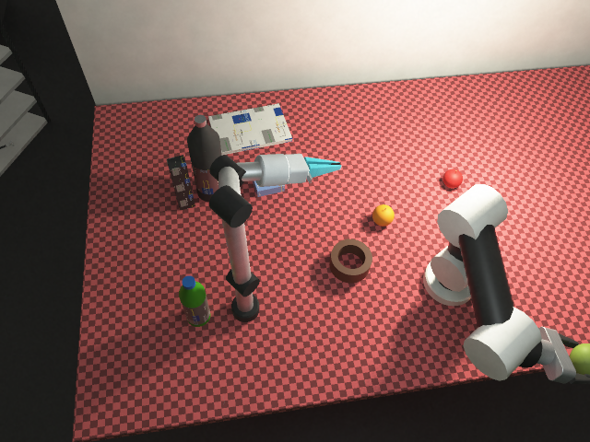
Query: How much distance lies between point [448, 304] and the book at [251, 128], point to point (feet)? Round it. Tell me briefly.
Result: Somewhere around 3 feet.
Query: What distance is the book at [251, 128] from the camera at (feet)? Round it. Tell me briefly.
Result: The book at [251, 128] sits about 6 feet away.
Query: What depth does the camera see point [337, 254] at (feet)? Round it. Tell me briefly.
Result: Looks like 5 feet.
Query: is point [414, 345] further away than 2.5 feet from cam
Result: Yes.
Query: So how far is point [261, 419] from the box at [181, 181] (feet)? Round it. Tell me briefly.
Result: Looks like 3 feet.
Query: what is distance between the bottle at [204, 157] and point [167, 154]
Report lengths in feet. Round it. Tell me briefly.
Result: Around 1 foot.
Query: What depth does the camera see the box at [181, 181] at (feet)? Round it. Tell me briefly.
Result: Looks like 5 feet.
